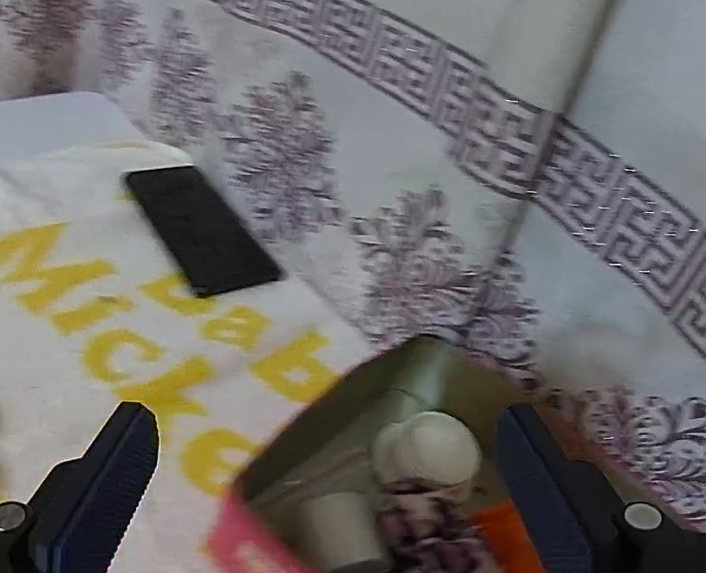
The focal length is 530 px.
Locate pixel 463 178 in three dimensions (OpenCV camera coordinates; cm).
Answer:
(5.7, -5.5, 26.5)

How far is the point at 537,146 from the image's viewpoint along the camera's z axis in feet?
0.778

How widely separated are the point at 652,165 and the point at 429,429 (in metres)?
0.191

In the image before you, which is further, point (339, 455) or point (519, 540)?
point (339, 455)

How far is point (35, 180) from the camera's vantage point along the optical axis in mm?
392

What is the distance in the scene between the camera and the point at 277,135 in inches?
15.39

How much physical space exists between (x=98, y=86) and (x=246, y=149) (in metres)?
0.309

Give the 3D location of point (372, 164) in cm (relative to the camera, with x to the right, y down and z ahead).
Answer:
(1.3, -8.0, 34.1)

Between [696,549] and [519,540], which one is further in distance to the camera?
[519,540]

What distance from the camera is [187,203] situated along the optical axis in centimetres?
43.3

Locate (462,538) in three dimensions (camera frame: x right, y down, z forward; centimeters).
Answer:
(5.0, 11.3, 21.5)

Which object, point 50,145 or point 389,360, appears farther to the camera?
point 50,145

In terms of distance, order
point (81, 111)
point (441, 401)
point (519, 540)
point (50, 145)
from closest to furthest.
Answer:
point (519, 540) → point (441, 401) → point (50, 145) → point (81, 111)

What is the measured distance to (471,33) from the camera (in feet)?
0.869

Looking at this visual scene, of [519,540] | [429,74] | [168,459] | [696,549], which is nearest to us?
[696,549]

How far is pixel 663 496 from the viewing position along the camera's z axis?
264 mm

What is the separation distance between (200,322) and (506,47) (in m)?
0.251

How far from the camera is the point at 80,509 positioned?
74mm

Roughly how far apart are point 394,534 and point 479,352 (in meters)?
0.136

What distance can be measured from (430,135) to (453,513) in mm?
211

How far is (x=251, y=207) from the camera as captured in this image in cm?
43.8

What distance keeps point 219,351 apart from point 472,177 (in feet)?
0.615

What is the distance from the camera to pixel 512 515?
237 millimetres
